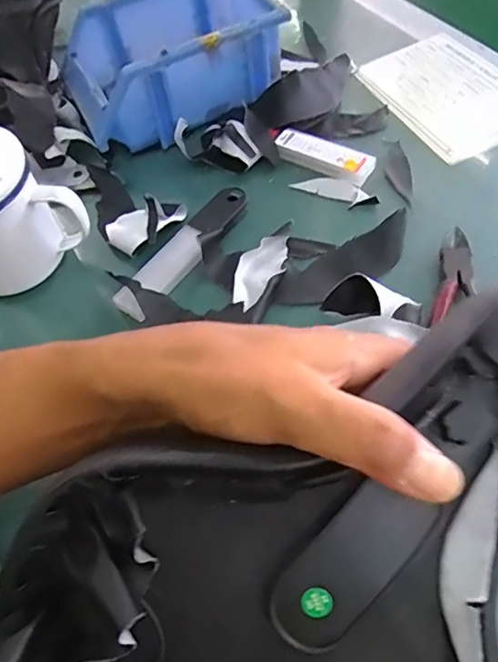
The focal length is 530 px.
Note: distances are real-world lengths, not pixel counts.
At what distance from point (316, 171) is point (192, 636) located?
338 millimetres

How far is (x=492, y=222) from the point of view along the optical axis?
376mm

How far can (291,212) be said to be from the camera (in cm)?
40.0

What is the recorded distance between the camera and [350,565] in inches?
7.22

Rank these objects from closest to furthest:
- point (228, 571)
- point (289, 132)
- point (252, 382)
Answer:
point (252, 382), point (228, 571), point (289, 132)

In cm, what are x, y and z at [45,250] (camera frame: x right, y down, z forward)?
(-14.4, -5.7, 37.2)

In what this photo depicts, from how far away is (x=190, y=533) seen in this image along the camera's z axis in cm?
18.7

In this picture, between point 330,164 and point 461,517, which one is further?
point 330,164

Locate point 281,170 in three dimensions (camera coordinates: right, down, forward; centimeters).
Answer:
(2.6, -13.1, 42.9)

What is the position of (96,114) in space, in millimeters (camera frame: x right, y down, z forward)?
(-123, -175, 425)

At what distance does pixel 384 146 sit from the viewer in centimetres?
43.2

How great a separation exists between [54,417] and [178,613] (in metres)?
0.087

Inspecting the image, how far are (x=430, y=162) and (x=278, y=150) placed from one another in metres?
0.121

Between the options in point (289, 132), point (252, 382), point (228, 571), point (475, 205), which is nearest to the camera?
point (252, 382)

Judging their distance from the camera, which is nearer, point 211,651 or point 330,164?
point 211,651

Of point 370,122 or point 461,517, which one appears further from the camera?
point 370,122

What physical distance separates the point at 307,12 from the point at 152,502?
669 millimetres

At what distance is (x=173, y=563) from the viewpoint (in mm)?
192

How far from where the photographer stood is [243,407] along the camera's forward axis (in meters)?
0.172

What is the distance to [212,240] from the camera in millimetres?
379

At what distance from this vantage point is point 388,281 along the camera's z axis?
36.6 centimetres

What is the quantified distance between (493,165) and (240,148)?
19.7 centimetres

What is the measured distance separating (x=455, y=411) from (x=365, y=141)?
1.015 ft
